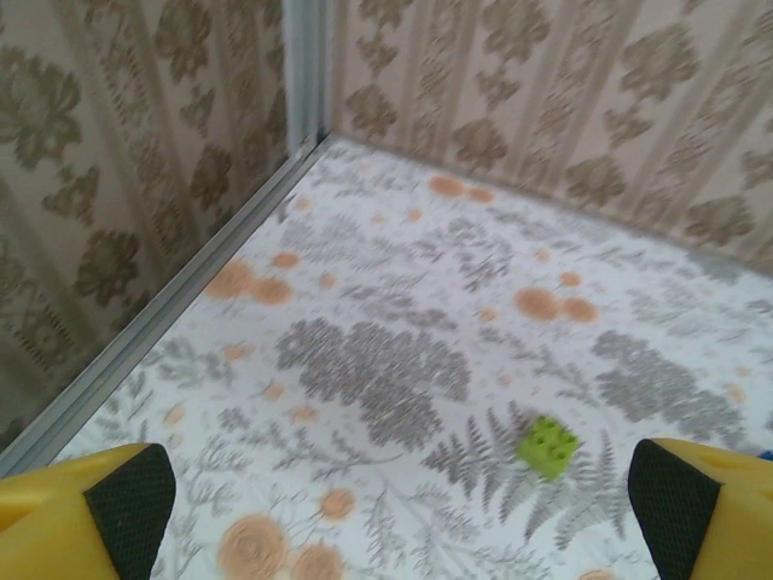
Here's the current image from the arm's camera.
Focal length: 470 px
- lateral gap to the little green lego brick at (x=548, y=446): 107 mm right.
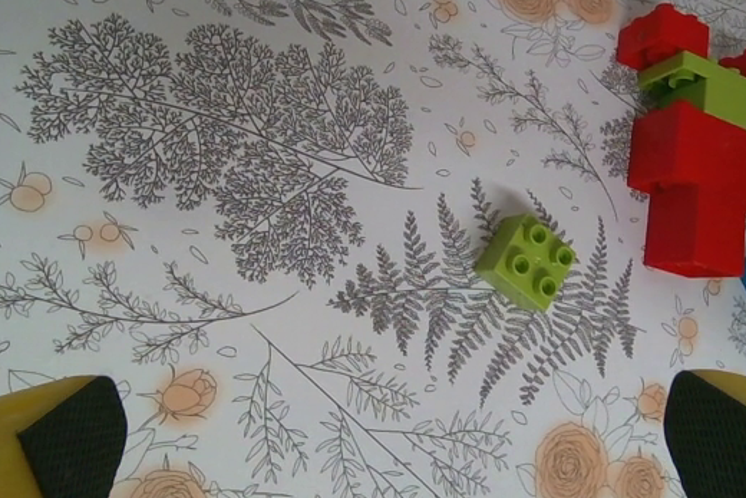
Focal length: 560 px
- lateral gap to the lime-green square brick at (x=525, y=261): 59 mm right.
